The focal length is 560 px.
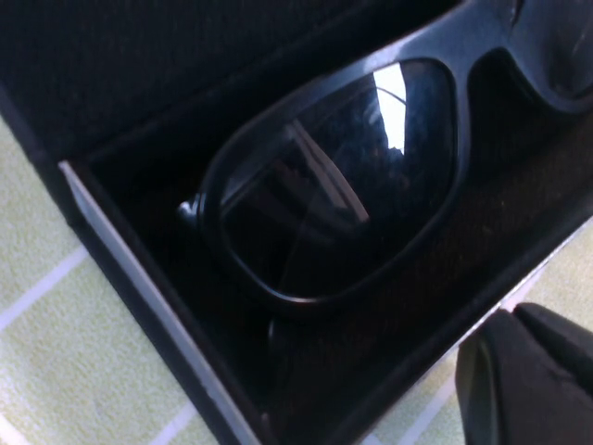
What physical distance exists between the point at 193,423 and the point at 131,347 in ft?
0.074

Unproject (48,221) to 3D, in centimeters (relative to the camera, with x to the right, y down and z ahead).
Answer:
(-5.8, -0.2, 13.4)

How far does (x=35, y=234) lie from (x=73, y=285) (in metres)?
0.015

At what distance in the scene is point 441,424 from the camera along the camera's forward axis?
5.40 inches

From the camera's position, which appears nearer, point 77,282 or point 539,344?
point 539,344

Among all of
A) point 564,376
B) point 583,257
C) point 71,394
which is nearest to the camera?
point 564,376

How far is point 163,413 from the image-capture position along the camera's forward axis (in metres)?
0.127

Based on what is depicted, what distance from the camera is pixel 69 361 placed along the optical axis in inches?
4.97

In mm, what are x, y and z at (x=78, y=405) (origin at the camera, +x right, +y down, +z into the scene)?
(-47, 39, 124)

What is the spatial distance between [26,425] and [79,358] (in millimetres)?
17

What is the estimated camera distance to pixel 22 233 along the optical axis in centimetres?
13.2

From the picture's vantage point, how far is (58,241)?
133 millimetres

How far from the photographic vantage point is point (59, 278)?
131mm

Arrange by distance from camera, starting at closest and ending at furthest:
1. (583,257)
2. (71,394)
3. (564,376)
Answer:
1. (564,376)
2. (71,394)
3. (583,257)

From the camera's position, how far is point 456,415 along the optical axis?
0.138 m

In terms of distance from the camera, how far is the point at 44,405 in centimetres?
12.3

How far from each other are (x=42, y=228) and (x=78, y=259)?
0.037 ft

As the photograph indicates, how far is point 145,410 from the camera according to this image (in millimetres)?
126

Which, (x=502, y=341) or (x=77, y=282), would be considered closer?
(x=502, y=341)

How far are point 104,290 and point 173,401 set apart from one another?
0.100ft

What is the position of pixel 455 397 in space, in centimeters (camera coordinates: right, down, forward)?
(4.0, 4.1, 13.9)

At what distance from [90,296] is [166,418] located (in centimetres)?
3.3

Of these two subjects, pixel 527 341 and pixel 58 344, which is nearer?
pixel 527 341
